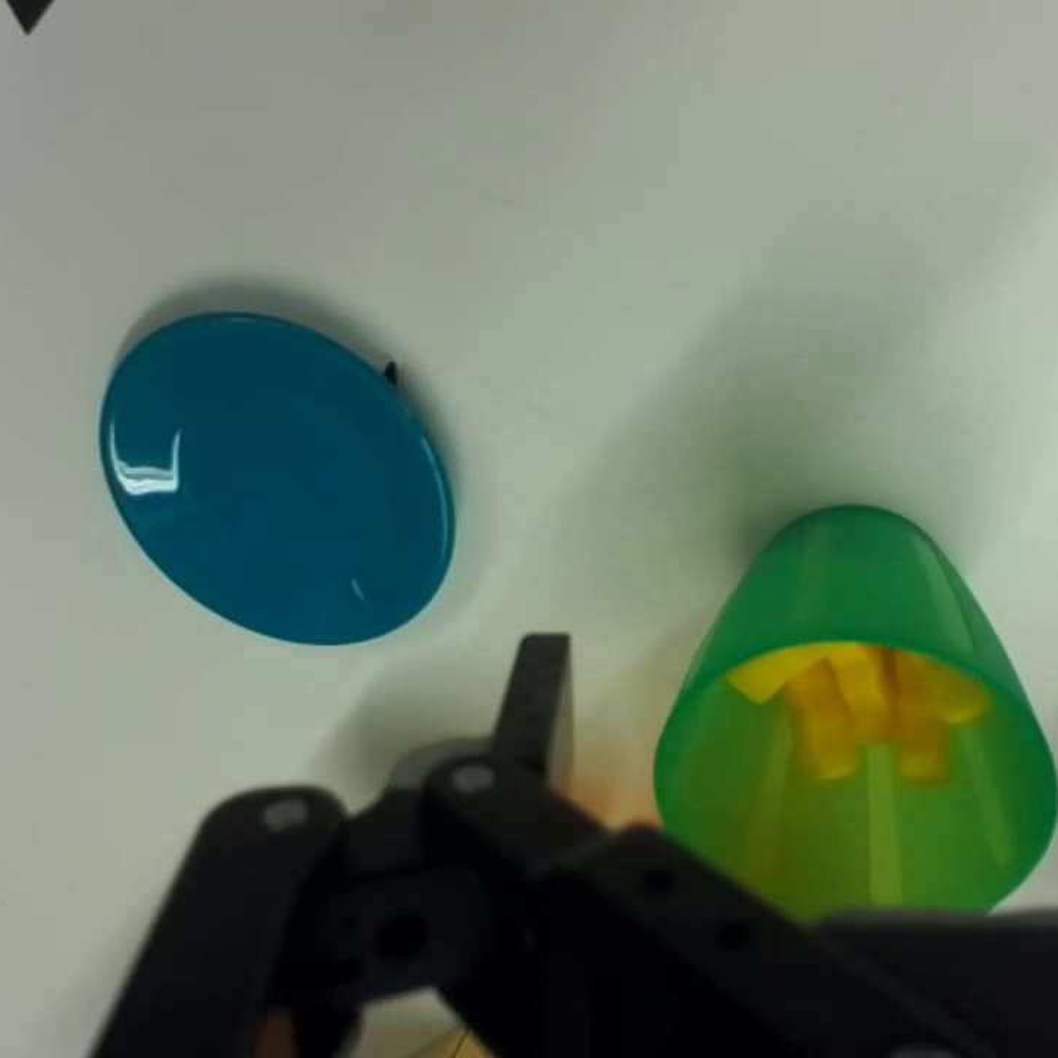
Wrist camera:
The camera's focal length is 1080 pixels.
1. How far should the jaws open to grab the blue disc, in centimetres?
9.7 cm
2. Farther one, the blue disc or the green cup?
the blue disc
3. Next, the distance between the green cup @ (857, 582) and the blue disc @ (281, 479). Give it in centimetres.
15.6 cm
